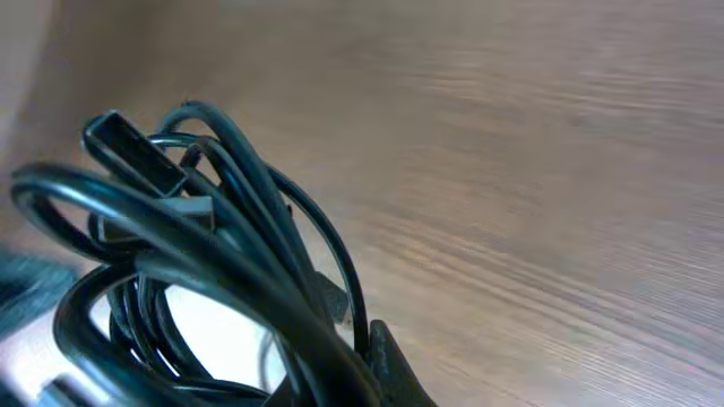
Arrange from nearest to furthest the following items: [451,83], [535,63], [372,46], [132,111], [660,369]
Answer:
1. [660,369]
2. [535,63]
3. [451,83]
4. [372,46]
5. [132,111]

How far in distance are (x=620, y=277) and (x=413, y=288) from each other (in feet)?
0.53

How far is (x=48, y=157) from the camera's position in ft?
2.04

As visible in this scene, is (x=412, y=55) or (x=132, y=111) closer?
(x=412, y=55)

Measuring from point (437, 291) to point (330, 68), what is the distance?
0.27m

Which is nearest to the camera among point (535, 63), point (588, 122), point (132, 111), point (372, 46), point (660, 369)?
point (660, 369)

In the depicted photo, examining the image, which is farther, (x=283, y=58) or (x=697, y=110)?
(x=283, y=58)

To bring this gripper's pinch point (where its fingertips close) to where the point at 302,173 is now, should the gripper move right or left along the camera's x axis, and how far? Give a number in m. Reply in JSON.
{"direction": "left", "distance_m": 0.062}

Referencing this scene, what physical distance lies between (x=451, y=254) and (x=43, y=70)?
0.81 meters

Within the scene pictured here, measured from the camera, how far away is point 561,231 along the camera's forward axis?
0.29 m

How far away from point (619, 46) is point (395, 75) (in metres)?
0.19

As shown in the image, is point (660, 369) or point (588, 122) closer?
point (660, 369)

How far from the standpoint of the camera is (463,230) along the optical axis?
1.071 feet

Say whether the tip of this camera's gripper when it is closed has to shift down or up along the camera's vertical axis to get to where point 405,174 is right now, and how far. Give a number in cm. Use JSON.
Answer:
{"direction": "up", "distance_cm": 6.2}

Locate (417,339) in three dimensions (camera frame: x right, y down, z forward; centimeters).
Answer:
(5.3, 12.2, 32.7)

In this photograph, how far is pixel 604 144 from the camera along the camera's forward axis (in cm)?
29.2

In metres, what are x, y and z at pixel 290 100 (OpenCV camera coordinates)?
(-0.080, -0.120, 0.429)

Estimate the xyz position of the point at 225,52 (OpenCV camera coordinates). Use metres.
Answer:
(-0.177, -0.200, 0.485)

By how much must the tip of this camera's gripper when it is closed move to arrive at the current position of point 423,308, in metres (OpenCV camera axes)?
(0.058, 0.060, 0.235)

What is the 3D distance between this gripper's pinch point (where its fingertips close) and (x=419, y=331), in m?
0.25

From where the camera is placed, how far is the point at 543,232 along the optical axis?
300 millimetres

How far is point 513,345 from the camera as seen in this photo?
29.6 cm

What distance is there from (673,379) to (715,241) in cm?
10.1

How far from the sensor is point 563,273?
0.29 m

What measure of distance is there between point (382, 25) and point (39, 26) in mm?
703

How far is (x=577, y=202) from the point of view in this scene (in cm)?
29.3

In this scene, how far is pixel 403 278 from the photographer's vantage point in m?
0.34
